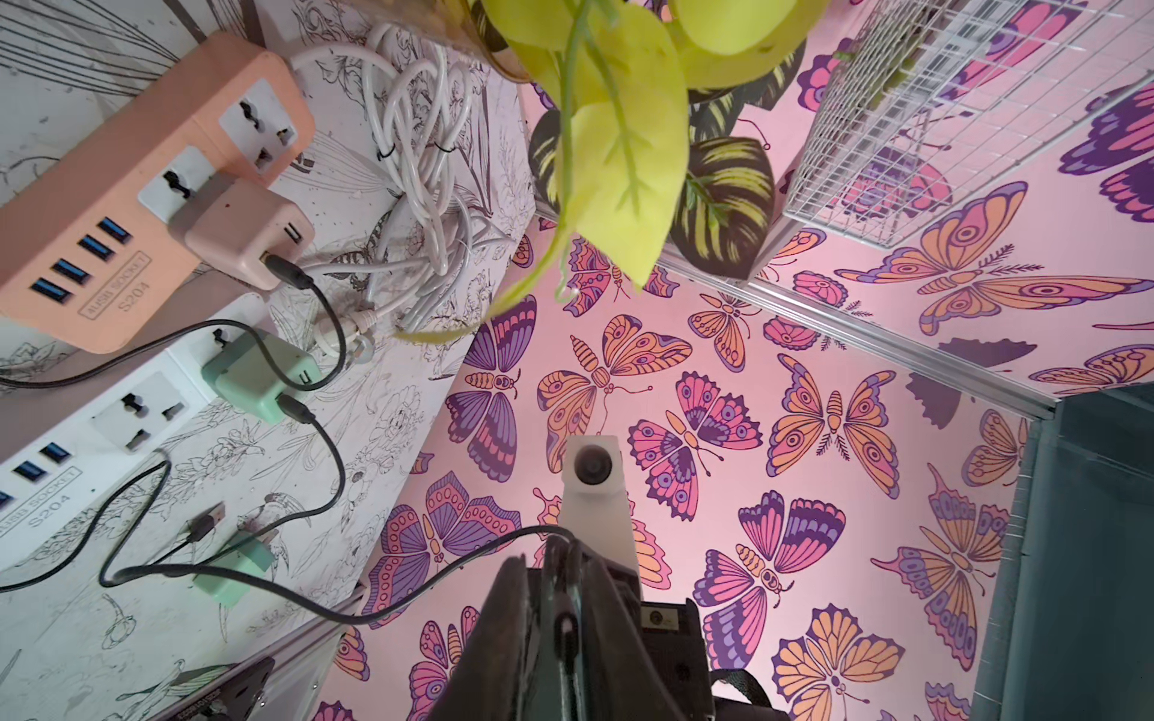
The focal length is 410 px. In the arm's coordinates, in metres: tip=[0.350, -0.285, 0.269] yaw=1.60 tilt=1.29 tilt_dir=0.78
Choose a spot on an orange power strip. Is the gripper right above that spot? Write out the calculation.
Orange power strip: at (94, 187)
Going straight down, the gripper lands: left of the image
Error right in the image ≈ 0.048 m
Error up in the image ≈ -0.033 m
Image right, in the arm's axes = (cos(yaw), sin(yaw)) = (cos(1.60), sin(1.60)) = (-0.029, 1.000)
Image up, in the arm's axes = (-sin(yaw), cos(yaw)) = (-1.000, -0.029)
Move = error right · image right + error up · image up = 0.048 · (-0.029, 1.000) + (-0.033) · (-1.000, -0.029) = (0.032, 0.049) m
Goal = tip + move = (0.350, -0.285) + (0.032, 0.049) = (0.382, -0.236) m
Distance to move = √(0.032² + 0.049²) = 0.059 m
Lined up (within 0.02 m)? 0.059 ≥ 0.02, so no
